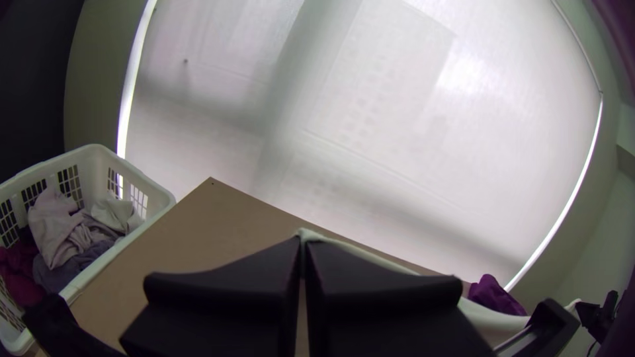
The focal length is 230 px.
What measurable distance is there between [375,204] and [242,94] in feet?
1.543

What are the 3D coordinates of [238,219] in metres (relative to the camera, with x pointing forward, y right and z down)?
(0.500, -0.143, 0.082)

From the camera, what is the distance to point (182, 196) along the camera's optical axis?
69.7 cm

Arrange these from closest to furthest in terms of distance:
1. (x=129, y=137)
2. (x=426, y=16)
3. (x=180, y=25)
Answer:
(x=426, y=16) < (x=180, y=25) < (x=129, y=137)

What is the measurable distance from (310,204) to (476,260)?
71.9cm

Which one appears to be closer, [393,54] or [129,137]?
[393,54]

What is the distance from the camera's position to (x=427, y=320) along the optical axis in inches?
1.47

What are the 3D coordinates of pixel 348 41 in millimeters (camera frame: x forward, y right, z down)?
(461, 111, -335)

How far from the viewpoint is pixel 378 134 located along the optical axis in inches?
21.52

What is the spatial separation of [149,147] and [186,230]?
1.397ft

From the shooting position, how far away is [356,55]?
1.552 ft

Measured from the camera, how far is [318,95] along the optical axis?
20.70 inches

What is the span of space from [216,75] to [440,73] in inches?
22.99

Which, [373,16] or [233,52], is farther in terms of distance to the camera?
[233,52]

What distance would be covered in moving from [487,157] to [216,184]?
79.7 centimetres

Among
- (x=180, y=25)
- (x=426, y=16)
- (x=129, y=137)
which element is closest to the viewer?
(x=426, y=16)

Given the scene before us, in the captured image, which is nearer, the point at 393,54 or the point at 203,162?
the point at 393,54

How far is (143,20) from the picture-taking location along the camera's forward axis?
446 mm

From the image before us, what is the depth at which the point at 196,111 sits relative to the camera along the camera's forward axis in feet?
1.876

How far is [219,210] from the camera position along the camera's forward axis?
1.636ft

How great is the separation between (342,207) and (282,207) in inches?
6.86

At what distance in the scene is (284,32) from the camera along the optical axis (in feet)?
1.529

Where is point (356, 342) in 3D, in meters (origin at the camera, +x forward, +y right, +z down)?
(0.034, 0.010, 0.030)
